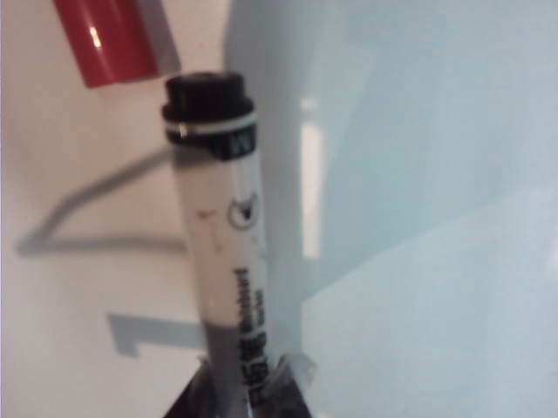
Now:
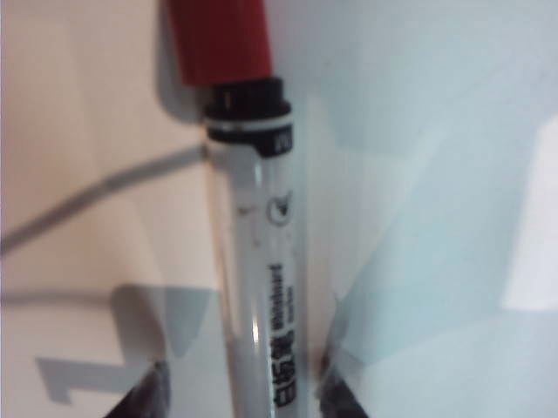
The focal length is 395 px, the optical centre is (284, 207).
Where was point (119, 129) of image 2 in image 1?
[62, 114]
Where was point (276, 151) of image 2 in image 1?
moved
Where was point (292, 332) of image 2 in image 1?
moved
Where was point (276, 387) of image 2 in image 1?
moved
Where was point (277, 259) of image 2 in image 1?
moved
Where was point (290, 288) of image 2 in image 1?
moved
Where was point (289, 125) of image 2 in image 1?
moved
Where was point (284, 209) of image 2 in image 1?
moved
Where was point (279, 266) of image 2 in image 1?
moved
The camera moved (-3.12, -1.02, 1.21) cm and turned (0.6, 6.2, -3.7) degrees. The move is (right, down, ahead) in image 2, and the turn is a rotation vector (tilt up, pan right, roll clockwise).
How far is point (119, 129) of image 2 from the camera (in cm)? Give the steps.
In image 1: (62, 114)
Lens distortion: small
Without the rotation = (62, 114) rotated by (-0.6, -6.2, 3.7) degrees = (10, 95)
Parallax in x = 10 - 119 = -109 px
Pixels from centre = 10 - 284 = -274 px
Depth = (focal length * move right - pixels from centre * move ahead) / parallax = (395 * (-3.12) - (-274) * 1.21) / (-109) = (-1232.4 - (-331.54)) / (-109) = -900.86 / (-109) = 8.3 cm
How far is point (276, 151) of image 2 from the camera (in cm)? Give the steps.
In image 1: it moved, so can't triangulate
Depth ~ 7.1 cm
